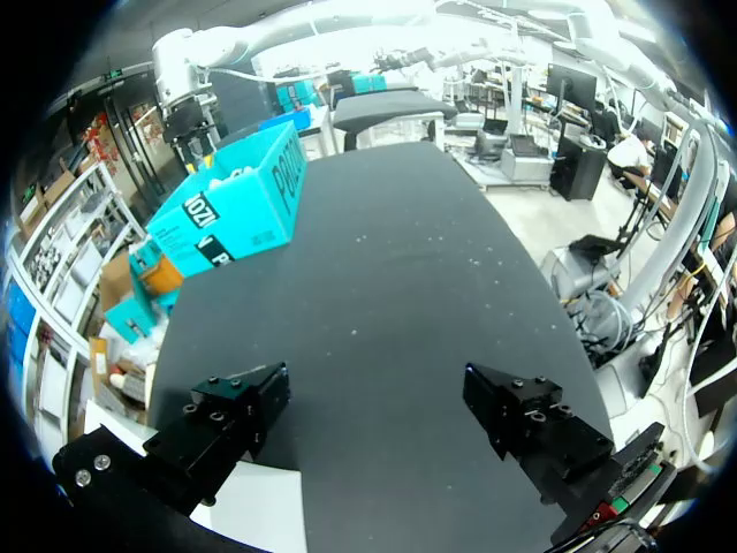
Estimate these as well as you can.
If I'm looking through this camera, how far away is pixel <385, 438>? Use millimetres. It's 213 millimetres away.
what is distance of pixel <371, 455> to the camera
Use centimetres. Roughly 20.3 centimetres.
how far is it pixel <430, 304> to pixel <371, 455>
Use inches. Around 7.7 inches.
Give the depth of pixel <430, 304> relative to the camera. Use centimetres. It's 30.7 centimetres away.
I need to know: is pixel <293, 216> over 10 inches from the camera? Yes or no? Yes
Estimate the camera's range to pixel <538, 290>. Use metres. It's roughly 0.291 metres from the lens.
